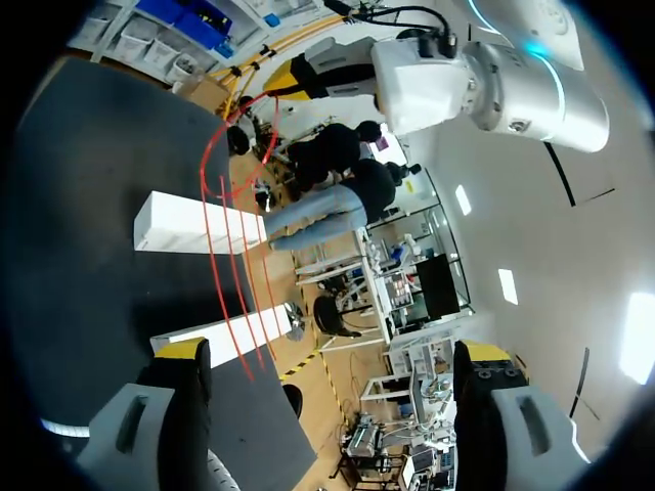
Along the camera's viewing axis, how much farther is point (385,159) than point (367,79)? Roughly is fine. Roughly 207 centimeters.
distance point (367,79) and the blocks @ (189,226)
Roughly is fine. I'd say 33 centimeters.
Which one's nearer, the blocks @ (189,226) or point (266,130)? The blocks @ (189,226) are closest.
